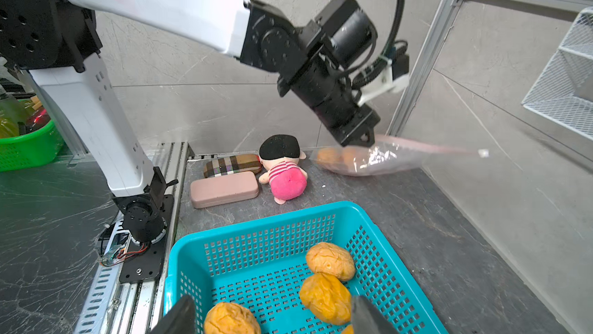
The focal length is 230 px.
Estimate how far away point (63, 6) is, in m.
0.230
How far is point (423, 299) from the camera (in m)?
0.330
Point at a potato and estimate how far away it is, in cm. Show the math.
Pixel: (233, 331)
Edges: (204, 323), (260, 331)
Size in pixels = √((260 - 204)² + (331 - 323)²) = 57 px
Physical size ≈ 8.4 cm
Depth = focal length × physical size / size in pixels = 230 × 8.4 / 57 = 33.9 cm
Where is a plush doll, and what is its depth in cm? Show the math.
Pixel: (281, 152)
Edges: (283, 134), (283, 203)
Size in pixels = 203 - 134 = 69 px
Physical size ≈ 17.7 cm
Depth = focal length × physical size / size in pixels = 230 × 17.7 / 69 = 59.0 cm
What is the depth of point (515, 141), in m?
0.495
